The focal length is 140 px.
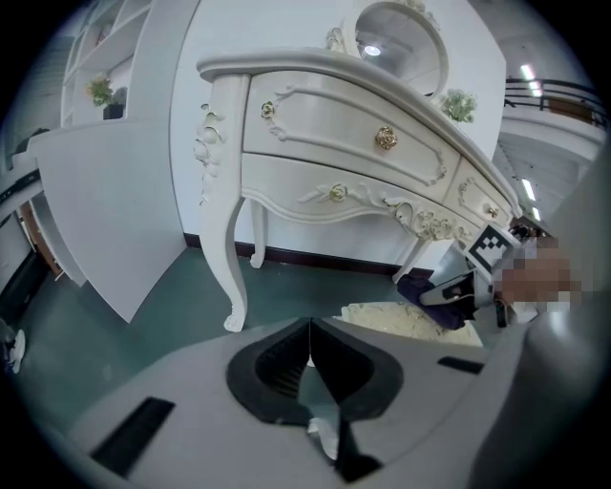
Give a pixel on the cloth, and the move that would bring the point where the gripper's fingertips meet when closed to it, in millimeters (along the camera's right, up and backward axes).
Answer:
(419, 287), offset (214, -30, -126)

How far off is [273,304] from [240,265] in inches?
12.15

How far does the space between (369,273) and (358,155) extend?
91.0 cm

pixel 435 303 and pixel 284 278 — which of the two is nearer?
pixel 435 303

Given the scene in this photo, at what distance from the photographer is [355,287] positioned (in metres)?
0.832

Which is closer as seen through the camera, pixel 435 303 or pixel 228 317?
pixel 435 303

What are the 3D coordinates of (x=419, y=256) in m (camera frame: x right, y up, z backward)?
(0.684, -0.070, -0.744)

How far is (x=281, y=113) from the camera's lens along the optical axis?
14.5cm

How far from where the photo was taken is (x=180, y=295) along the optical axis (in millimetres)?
533

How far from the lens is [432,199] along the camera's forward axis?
238mm

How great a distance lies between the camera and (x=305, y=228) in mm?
763

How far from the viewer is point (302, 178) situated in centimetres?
19.6

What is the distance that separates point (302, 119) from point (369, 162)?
11.6 centimetres

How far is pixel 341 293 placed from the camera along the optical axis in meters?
0.781

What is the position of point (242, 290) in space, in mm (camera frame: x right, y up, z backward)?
(-195, -139, -404)

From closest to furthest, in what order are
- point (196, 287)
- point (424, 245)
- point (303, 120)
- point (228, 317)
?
1. point (303, 120)
2. point (228, 317)
3. point (196, 287)
4. point (424, 245)

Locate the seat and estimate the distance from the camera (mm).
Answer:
[396,319], 205 mm

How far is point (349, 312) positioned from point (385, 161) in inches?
10.16

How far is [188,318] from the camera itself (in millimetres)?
470
